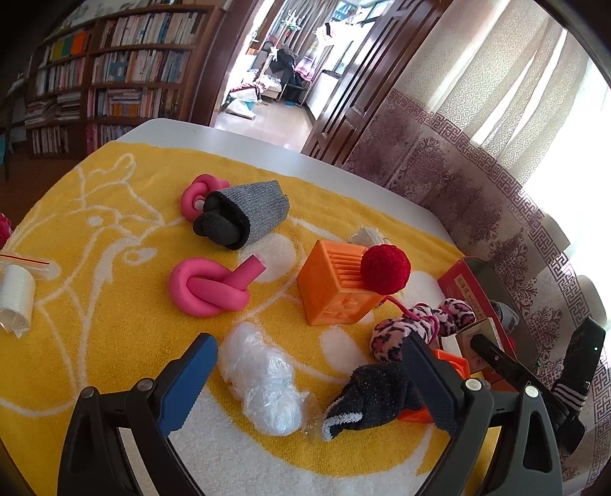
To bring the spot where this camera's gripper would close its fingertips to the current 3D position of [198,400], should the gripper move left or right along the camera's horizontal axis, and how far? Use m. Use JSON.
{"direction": "left", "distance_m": 0.071}

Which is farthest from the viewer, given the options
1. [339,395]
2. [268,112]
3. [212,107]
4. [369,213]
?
[268,112]

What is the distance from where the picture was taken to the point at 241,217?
191 mm

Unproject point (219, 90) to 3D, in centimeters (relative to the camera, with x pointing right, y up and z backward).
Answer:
(-57.0, 113.4, -109.5)

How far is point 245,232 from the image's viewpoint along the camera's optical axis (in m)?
0.197

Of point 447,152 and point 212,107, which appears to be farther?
point 212,107

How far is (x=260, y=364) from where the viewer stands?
12.3 cm

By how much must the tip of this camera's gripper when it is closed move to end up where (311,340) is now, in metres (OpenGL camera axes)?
(0.002, -0.025, -0.058)

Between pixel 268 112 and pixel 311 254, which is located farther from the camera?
pixel 268 112

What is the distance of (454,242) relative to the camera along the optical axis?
53.6cm

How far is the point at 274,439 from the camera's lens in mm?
125

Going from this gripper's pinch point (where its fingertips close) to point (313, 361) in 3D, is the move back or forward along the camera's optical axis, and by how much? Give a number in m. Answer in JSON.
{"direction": "forward", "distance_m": 0.046}

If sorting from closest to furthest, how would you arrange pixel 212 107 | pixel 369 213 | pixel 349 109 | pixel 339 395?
pixel 339 395 < pixel 369 213 < pixel 349 109 < pixel 212 107

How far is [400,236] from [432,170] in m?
0.285

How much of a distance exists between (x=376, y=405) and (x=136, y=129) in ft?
1.779

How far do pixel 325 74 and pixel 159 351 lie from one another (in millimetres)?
4571

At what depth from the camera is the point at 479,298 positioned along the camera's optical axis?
0.910 feet

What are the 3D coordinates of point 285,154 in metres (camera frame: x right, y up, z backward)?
(-0.047, 0.228, -0.428)

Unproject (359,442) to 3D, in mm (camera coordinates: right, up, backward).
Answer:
(38, -133, -142)

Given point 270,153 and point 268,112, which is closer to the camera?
point 270,153

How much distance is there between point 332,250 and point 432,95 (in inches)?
29.40

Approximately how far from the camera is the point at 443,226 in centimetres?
57.5

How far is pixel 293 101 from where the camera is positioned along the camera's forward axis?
139.05 inches

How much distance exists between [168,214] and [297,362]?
189 mm

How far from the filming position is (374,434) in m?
0.149

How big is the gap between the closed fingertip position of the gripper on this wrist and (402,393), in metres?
0.078

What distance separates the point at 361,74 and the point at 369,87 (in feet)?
0.575
